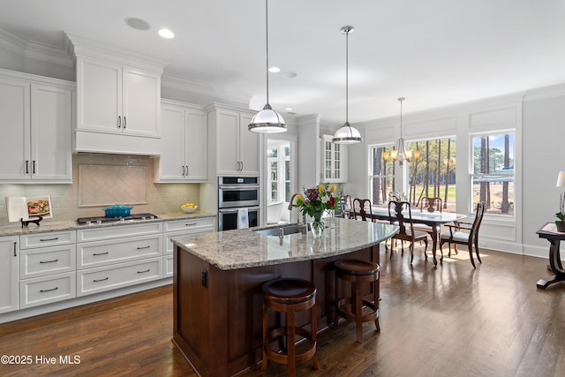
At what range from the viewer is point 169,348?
250 cm

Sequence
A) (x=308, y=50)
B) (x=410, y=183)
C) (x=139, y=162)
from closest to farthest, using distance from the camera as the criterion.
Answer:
(x=308, y=50), (x=139, y=162), (x=410, y=183)

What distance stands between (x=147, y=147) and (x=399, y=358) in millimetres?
3556

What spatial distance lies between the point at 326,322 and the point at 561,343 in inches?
76.8

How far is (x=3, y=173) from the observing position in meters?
3.08

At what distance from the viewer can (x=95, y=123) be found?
3432 mm

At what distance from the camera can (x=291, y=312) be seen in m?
2.03

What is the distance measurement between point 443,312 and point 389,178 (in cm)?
480

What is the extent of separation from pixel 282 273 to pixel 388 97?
14.4 ft

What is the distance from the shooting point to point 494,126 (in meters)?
5.69

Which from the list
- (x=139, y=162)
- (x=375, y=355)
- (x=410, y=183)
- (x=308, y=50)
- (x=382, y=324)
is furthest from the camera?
(x=410, y=183)

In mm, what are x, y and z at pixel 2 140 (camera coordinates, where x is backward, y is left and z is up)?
(-3074, 2867, 488)

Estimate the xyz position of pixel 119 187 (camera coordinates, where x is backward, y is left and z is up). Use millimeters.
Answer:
(-4086, 2214, 12)

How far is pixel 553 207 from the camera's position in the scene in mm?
5125

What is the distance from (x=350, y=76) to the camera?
443 centimetres

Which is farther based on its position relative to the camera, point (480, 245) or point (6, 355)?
point (480, 245)

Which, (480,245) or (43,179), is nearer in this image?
(43,179)

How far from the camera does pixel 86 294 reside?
3.35 metres

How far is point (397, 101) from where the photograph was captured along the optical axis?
5.77 meters

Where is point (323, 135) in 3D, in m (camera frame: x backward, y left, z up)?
(-7.49, -1.02, 1.32)

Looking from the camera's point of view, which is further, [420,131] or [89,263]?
[420,131]

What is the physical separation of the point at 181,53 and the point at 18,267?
9.44 ft

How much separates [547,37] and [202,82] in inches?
172
